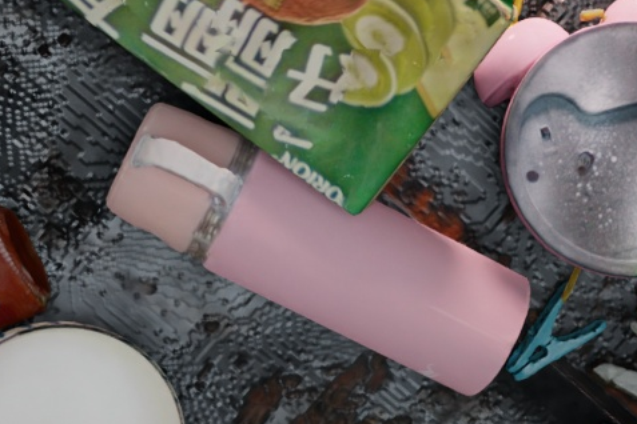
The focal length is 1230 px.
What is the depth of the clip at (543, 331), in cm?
62.4
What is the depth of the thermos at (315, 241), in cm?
57.0
